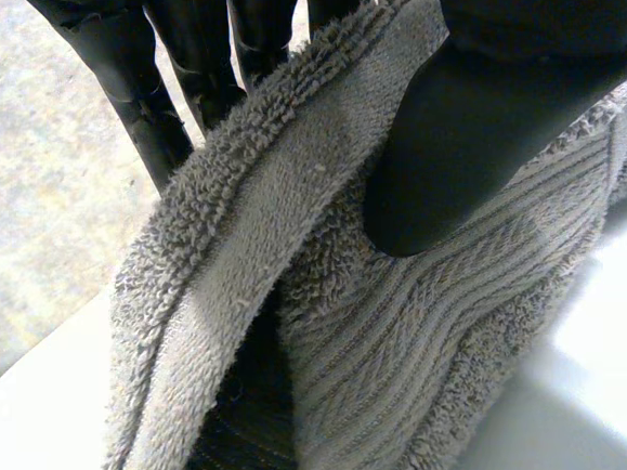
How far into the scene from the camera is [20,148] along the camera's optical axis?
1.969 ft

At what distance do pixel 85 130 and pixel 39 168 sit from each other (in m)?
0.083

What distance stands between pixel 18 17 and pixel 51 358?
451 mm

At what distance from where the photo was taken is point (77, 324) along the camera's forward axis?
616 millimetres

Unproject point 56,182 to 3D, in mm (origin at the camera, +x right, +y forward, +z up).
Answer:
(-373, 624, 77)

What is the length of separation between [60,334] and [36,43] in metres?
0.406

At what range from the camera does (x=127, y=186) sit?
2.162 feet

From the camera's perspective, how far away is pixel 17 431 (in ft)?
1.369

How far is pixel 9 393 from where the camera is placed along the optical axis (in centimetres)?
53.2

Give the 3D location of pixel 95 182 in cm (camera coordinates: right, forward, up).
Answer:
(-32.6, 64.2, 7.9)

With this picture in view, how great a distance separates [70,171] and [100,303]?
19.9 centimetres

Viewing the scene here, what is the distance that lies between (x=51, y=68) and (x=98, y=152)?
12.4 centimetres

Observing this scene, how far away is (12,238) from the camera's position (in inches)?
24.33

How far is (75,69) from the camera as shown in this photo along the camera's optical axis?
0.604m

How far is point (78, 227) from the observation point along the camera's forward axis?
646 mm

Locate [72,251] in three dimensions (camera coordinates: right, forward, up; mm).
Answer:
(-365, 649, -25)

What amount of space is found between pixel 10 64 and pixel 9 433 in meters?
0.464

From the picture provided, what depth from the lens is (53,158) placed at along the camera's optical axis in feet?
2.022
